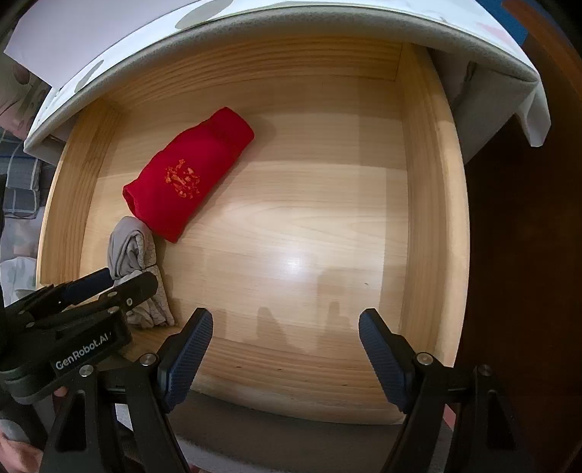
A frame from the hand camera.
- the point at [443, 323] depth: 101 millimetres
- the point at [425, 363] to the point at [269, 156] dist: 208 millimetres
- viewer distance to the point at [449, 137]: 113 millimetres
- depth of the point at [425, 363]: 66 millimetres
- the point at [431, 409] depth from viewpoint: 45 millimetres
